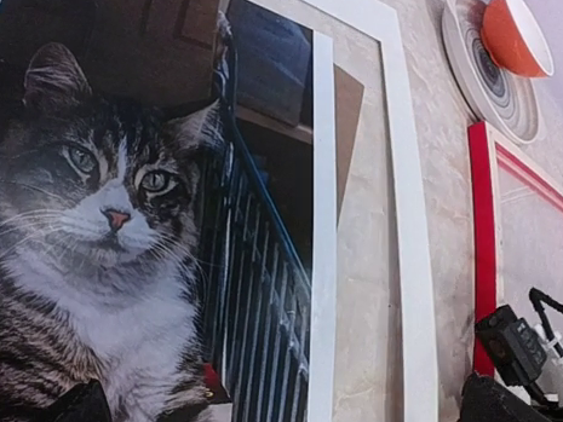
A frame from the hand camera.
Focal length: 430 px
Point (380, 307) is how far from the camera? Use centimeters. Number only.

26

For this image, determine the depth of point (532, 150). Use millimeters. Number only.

474

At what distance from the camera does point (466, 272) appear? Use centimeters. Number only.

32

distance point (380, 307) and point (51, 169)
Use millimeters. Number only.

200

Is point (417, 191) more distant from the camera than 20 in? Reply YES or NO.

NO

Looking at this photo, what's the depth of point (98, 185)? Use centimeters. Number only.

17

